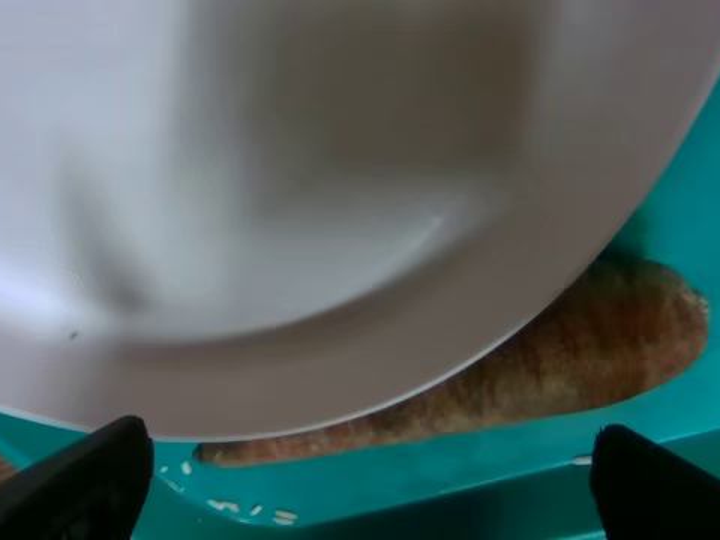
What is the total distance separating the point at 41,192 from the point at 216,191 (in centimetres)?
3.7

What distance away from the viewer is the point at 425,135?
8.9cm

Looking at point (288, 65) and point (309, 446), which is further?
point (309, 446)

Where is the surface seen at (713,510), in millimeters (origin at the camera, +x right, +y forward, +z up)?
(46, 62, -32)

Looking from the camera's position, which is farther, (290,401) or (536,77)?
(290,401)

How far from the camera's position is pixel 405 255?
0.321 feet

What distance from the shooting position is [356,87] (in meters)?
0.086

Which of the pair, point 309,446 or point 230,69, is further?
point 309,446

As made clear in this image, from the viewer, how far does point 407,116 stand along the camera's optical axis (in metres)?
0.088

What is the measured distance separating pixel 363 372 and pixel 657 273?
0.056 meters

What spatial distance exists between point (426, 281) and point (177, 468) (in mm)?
108

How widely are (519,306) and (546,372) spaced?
0.51 inches

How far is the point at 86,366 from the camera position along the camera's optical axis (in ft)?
0.370

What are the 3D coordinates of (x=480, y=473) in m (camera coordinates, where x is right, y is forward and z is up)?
(0.036, 0.143, -0.060)

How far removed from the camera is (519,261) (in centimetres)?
8.2

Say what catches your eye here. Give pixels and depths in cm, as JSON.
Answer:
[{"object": "white plate", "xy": [269, 197], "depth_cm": 9.9}, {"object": "orange food stick", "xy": [597, 345], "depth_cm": 7.9}]

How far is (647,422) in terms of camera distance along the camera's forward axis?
12.5 centimetres

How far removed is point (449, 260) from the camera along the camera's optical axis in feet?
0.303
